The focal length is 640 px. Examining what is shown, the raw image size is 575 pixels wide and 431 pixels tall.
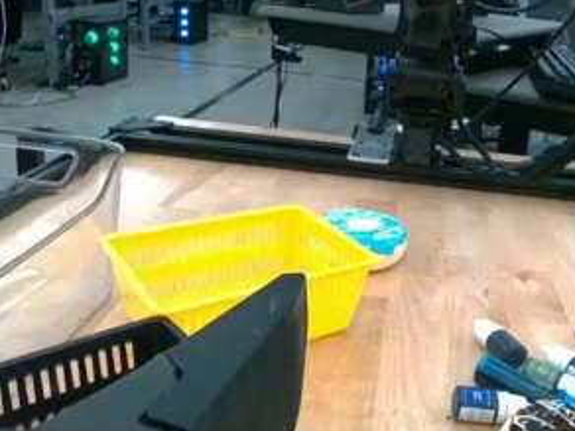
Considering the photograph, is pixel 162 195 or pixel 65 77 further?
pixel 65 77

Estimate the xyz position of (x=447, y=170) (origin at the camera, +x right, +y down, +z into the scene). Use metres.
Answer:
(0.189, -0.053, 0.730)

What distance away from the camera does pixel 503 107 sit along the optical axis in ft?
3.238

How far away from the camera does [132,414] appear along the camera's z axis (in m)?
0.065

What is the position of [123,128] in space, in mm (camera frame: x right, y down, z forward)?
(-196, -107, 811)

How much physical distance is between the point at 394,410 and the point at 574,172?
1.648 feet

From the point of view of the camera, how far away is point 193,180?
0.715 metres

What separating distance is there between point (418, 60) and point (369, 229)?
266mm

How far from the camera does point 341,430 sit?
354 mm

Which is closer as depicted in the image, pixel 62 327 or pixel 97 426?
pixel 97 426

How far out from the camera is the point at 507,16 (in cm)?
144.4

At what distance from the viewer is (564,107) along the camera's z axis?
3.051 feet

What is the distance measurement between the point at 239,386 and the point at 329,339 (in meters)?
0.368

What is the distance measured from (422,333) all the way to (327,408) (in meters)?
0.106

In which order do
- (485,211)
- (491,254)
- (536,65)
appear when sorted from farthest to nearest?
(536,65)
(485,211)
(491,254)

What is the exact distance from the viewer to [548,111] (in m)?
0.944

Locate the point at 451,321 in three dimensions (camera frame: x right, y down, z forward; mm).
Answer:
(121, 78, 458)

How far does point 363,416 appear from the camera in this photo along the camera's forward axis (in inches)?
14.32

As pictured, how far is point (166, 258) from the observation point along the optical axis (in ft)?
1.503

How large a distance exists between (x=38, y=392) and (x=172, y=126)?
21.84 inches

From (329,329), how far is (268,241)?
0.312 feet

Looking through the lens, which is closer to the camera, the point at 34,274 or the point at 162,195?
the point at 34,274

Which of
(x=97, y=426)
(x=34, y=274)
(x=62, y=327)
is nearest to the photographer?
(x=97, y=426)
